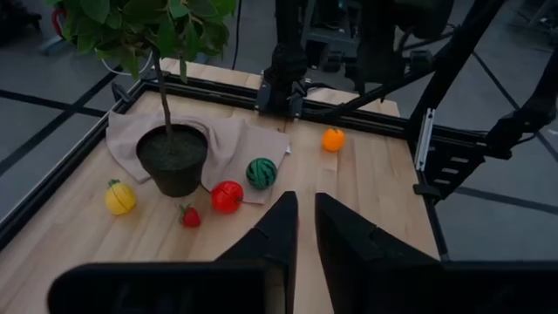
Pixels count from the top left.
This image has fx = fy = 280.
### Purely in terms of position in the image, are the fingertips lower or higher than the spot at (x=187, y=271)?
Higher.

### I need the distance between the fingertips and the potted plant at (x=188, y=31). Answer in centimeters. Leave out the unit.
28.1

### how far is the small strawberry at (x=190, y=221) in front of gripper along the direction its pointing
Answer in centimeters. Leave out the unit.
32.9

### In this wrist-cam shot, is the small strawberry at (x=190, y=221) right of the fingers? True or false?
False.

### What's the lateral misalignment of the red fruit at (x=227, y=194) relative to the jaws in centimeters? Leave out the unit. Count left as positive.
10.6

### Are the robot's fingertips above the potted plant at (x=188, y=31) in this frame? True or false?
False.

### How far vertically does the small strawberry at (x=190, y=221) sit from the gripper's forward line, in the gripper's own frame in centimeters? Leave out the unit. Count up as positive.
-21.3

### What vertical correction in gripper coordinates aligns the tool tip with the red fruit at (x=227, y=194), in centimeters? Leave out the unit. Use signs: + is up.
-17.6

